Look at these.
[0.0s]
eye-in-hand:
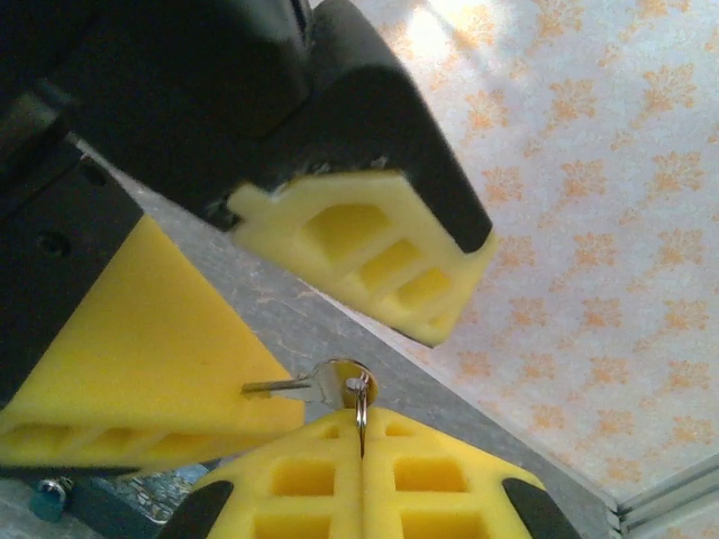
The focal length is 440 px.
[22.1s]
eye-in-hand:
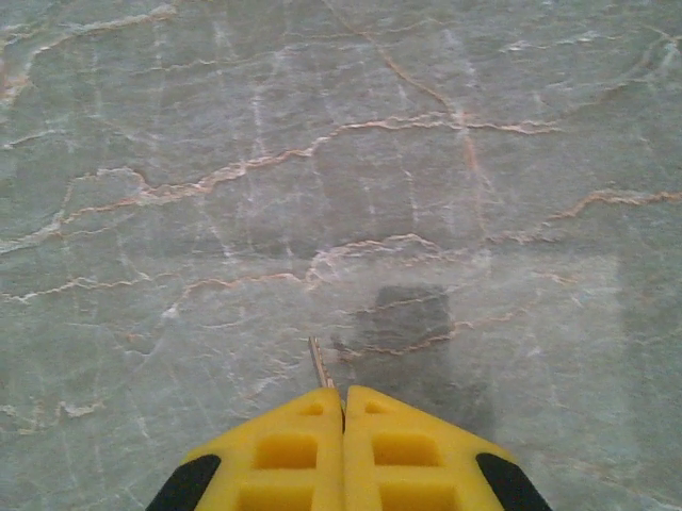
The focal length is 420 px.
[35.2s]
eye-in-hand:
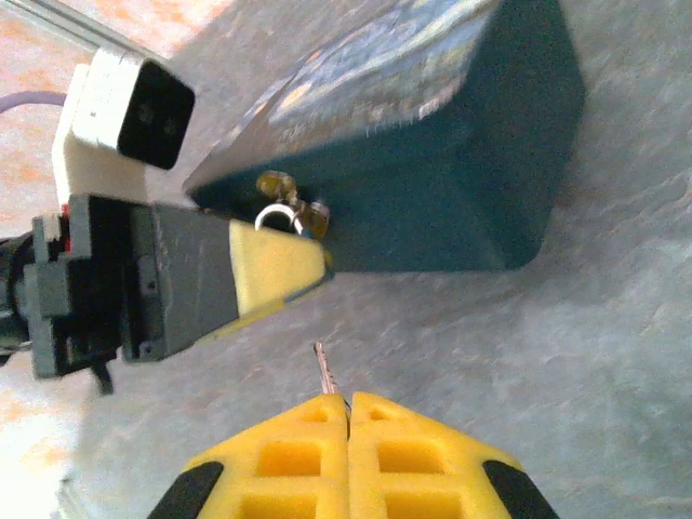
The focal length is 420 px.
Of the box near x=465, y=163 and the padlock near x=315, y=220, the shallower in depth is the box.
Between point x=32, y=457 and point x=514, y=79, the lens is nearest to point x=514, y=79.
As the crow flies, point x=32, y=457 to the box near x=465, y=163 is eighty-one centimetres.
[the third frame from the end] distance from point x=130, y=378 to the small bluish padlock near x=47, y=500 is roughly thirty-four centimetres
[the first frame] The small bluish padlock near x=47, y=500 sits thirty-two centimetres from the camera.
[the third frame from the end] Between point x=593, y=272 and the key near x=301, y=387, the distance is fifty-seven centimetres.
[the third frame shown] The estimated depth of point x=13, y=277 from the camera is eighteen centimetres.
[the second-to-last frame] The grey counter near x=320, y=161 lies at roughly fourteen centimetres from the camera.
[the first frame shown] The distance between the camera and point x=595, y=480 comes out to seventy centimetres.
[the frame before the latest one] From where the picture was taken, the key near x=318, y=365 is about thirteen centimetres away.
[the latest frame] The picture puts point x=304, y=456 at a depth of seven centimetres.
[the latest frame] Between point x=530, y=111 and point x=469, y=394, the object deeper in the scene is point x=469, y=394.
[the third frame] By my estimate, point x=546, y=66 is sixteen centimetres from the camera.
